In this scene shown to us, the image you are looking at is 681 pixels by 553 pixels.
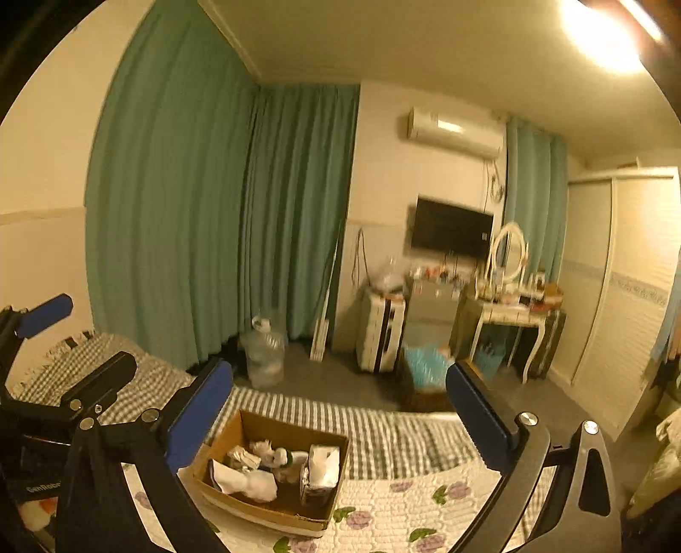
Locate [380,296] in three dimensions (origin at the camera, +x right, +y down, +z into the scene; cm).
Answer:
(29.1, 7.5, 184.6)

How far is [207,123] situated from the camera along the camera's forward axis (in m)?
1.28

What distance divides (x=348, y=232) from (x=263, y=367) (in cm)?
123.8

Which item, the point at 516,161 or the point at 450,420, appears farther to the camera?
the point at 516,161

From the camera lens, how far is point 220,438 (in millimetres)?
359

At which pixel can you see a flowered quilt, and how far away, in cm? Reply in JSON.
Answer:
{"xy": [425, 502], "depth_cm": 34.1}

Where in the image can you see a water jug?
[264,353]

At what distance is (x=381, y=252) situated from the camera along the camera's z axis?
2122mm

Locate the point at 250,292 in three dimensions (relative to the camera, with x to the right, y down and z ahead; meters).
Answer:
(-0.793, 0.056, 2.248)

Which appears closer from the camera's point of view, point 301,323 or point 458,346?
point 458,346

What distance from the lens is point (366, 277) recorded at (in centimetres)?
217.3

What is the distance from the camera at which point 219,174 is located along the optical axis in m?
1.60

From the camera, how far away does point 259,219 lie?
213.1 cm

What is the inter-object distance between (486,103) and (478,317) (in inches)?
77.10

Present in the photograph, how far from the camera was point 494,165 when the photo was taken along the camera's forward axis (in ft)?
6.28

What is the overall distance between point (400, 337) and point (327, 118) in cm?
191.1

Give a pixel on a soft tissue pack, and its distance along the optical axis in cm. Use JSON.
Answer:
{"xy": [321, 472], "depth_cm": 32.4}

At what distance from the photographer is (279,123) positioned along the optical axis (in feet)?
6.42

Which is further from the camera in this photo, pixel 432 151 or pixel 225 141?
pixel 432 151

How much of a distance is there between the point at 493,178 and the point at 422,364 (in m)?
1.75
